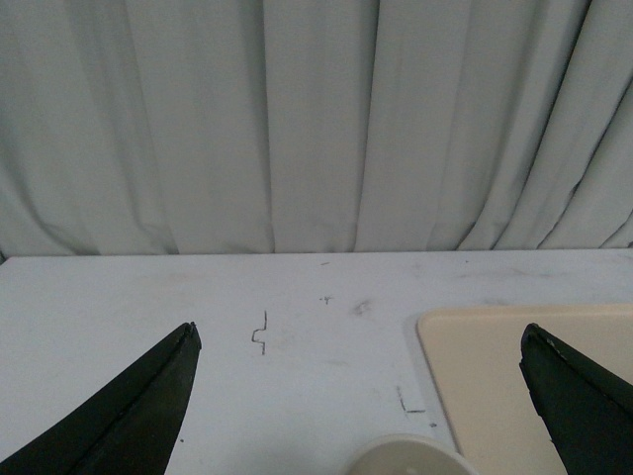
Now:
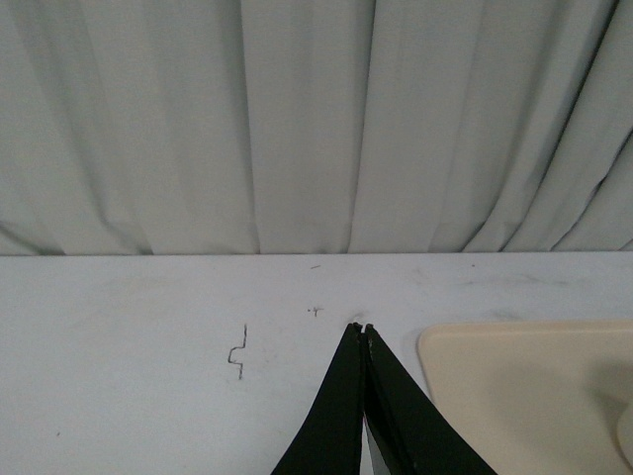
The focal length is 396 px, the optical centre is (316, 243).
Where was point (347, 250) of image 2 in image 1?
[353, 249]
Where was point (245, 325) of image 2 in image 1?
[265, 311]
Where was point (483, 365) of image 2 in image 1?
[474, 342]
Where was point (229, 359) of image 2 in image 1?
[253, 339]
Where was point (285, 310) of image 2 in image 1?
[299, 299]
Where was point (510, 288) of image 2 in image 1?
[500, 280]
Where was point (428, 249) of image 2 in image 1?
[426, 248]
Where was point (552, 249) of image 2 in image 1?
[538, 247]
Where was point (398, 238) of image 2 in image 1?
[398, 237]
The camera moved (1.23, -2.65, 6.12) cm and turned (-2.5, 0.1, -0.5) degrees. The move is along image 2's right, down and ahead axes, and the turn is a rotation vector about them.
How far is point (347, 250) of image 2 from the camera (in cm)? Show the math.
Same point in image 1: (353, 249)
Lens distortion: small
Corrected for the turn = (353, 249) rotated by (2.5, -0.1, 0.5) degrees = (352, 232)
Disparity in y = 232 - 250 = -18 px
Pixels from centre = 232 - 243 = -11 px
Depth = (focal length * move down - pixels from centre * move ahead) / disparity = (396 * (-2.65) - (-11) * 6.12) / (-18) = (-1049.4 - (-67.32)) / (-18) = -982.08 / (-18) = 54.6 cm
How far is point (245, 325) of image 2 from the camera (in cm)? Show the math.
Same point in image 1: (265, 311)
Lens distortion: small
Corrected for the turn = (265, 311) rotated by (2.5, -0.1, 0.5) degrees = (264, 293)
Disparity in y = 293 - 325 = -32 px
Pixels from centre = 293 - 243 = 50 px
Depth = (focal length * move down - pixels from centre * move ahead) / disparity = (396 * (-2.65) - 50 * 6.12) / (-32) = (-1049.4 - 306) / (-32) = -1355.4 / (-32) = 42.4 cm
